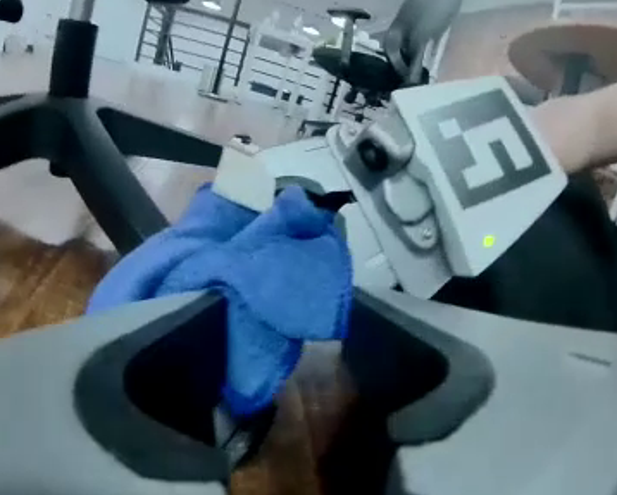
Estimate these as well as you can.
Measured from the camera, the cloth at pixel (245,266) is 113 mm away.
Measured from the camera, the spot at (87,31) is 142 mm away.
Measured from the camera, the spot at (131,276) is 112 mm away.
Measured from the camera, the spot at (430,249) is 144 mm away.
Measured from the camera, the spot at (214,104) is 1415 mm away.
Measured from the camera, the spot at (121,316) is 52 mm away.
